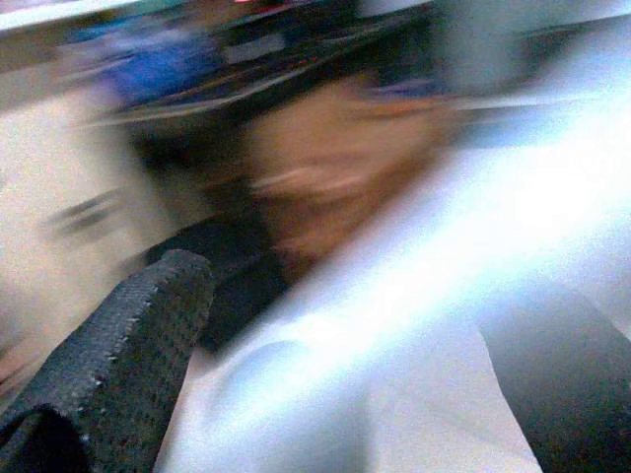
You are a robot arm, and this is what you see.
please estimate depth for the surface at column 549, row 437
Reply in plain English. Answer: From where the picture was taken, the surface at column 549, row 437 is about 7.6 cm away.
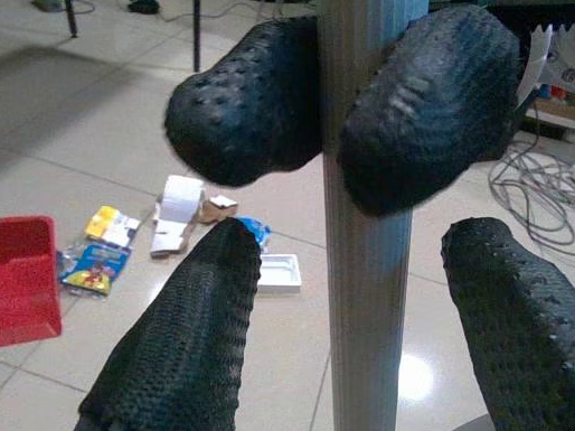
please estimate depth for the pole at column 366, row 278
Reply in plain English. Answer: From where the picture was taken, the pole at column 366, row 278 is about 11.0 cm away.
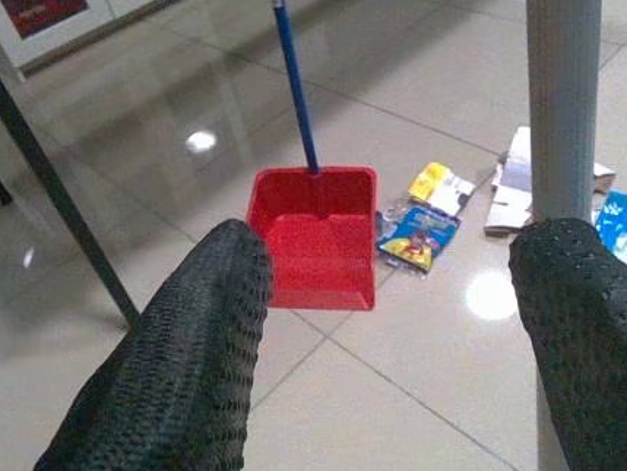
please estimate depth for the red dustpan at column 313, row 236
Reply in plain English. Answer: From where the picture was taken, the red dustpan at column 313, row 236 is about 116.9 cm away.
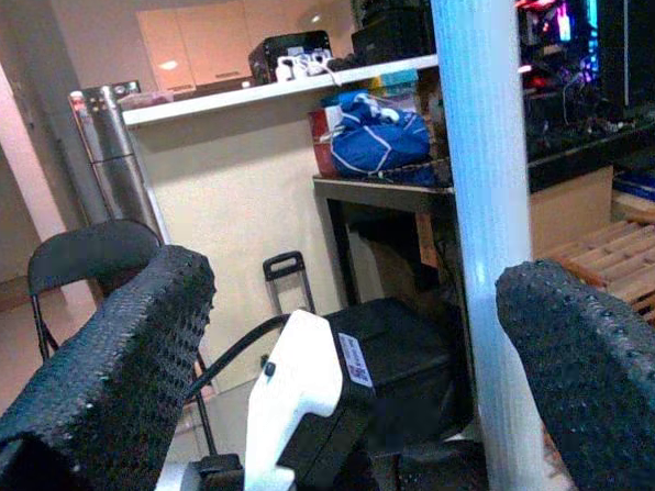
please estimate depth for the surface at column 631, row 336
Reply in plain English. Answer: From where the picture was taken, the surface at column 631, row 336 is about 6.7 cm away.
